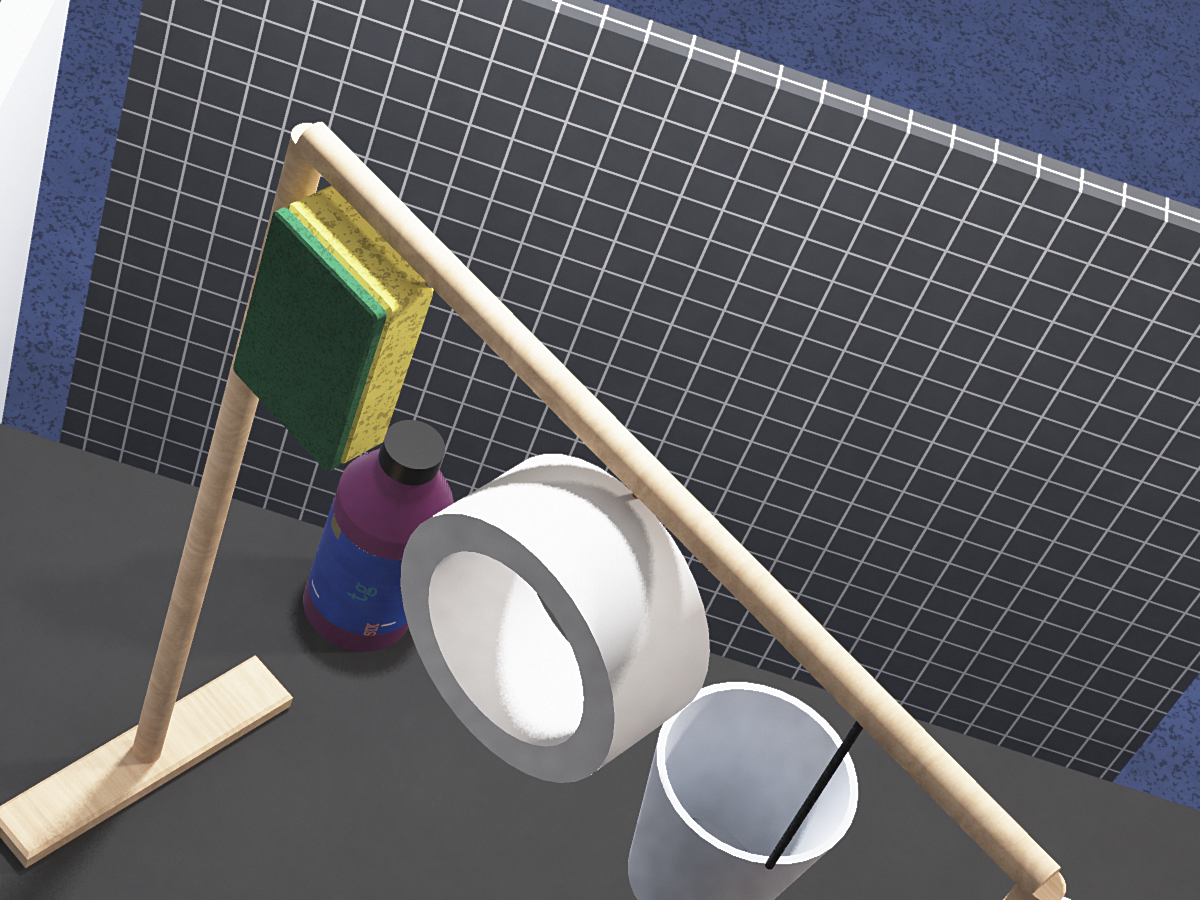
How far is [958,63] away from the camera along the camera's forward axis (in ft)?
10.293

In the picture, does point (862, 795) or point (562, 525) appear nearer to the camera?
point (562, 525)

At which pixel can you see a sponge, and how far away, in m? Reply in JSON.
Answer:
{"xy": [330, 327], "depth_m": 0.944}

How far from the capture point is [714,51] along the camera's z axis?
4.852 feet

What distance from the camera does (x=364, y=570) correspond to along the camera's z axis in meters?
1.298

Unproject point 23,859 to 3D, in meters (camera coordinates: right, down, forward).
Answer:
(-0.266, 0.189, 1.219)

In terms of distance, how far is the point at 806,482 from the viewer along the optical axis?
171.1cm

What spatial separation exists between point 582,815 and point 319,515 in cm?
55.2

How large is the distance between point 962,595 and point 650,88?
1.512 ft

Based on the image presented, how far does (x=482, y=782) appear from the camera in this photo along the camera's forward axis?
1321mm

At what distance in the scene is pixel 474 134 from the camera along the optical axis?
60.66 inches

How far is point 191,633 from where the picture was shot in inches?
46.56

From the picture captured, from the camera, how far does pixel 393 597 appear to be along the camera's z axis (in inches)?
51.82

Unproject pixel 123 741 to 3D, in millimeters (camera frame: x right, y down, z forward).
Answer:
(-229, 140, 1266)

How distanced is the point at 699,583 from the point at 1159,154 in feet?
4.992

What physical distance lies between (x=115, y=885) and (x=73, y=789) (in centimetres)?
5.0

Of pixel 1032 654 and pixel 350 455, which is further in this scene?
pixel 1032 654

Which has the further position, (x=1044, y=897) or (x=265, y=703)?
(x=265, y=703)
